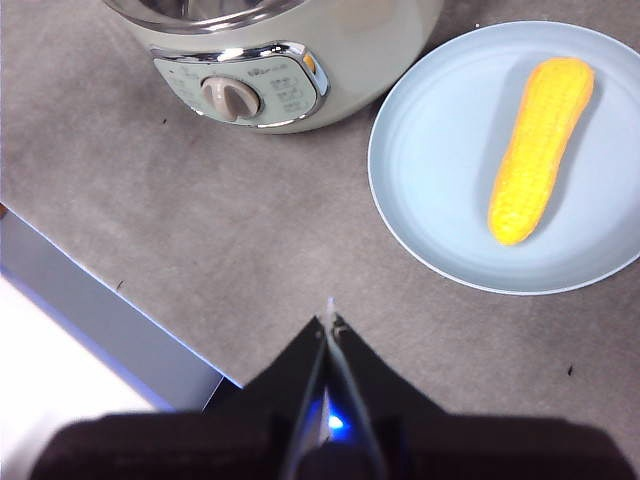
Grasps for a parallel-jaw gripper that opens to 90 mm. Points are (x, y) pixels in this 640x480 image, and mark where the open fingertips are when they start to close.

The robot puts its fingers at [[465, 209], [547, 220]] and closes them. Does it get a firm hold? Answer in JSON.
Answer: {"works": false, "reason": "off_balance"}

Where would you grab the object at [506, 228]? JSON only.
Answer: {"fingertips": [[490, 150], [577, 167]]}

